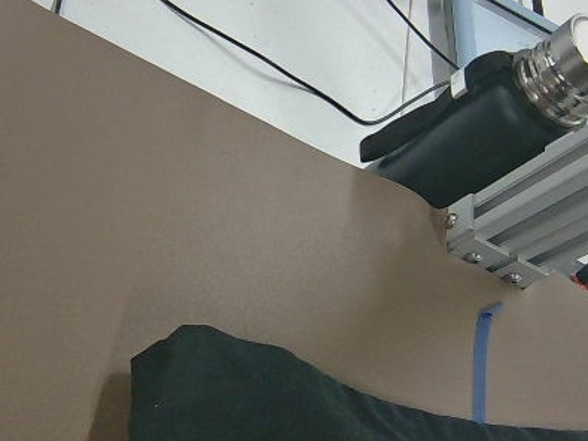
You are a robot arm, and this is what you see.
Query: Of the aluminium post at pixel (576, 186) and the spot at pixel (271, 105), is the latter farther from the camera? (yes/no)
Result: Yes
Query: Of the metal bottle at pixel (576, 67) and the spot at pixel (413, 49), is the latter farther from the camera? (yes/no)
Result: Yes
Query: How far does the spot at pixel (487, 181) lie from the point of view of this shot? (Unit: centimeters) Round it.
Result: Approximately 43 cm
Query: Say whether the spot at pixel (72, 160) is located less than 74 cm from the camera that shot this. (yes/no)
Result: Yes
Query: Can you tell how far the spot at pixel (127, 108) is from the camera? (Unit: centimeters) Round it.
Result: Approximately 35 cm
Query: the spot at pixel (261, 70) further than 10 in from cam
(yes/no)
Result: Yes
